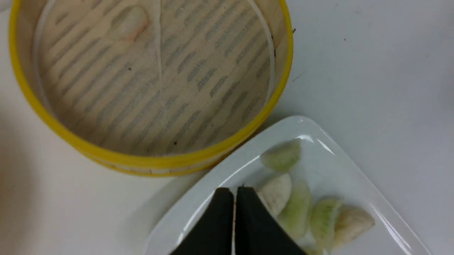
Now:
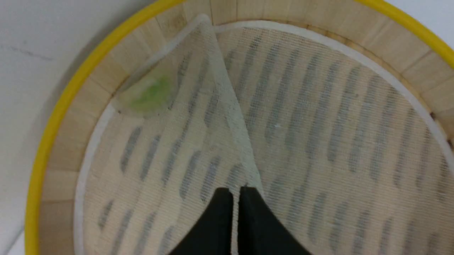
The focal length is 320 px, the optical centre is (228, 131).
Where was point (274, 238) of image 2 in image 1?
on the gripper
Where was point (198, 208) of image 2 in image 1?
[122, 36]
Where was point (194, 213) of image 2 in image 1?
[119, 38]
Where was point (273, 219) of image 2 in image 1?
on the gripper
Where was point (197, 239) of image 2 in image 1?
on the gripper
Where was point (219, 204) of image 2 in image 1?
on the gripper
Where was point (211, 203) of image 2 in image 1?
on the gripper
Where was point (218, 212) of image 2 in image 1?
on the gripper
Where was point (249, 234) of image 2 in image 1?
on the gripper
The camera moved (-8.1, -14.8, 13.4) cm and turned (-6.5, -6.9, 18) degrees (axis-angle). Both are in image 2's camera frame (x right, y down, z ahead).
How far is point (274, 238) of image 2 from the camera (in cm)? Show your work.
Same point in image 1: it moves with the camera, so can't triangulate
Depth ≈ 8.1 cm
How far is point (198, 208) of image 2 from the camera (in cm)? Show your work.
Same point in image 1: (122, 36)
Lens distortion: small
Corrected for the turn = (122, 36) rotated by (6.5, 6.9, -18) degrees = (131, 32)
Parallax in y = 32 - 208 = -176 px
Pixels from centre = 32 - 131 = -99 px
Depth = (focal length × move down - pixels from centre × move ahead) / parallax = (320 × (-14.8) - (-99) × 13.4) / (-176) = (-4736 - (-1326.6)) / (-176) = -3409.4 / (-176) = 19.4 cm
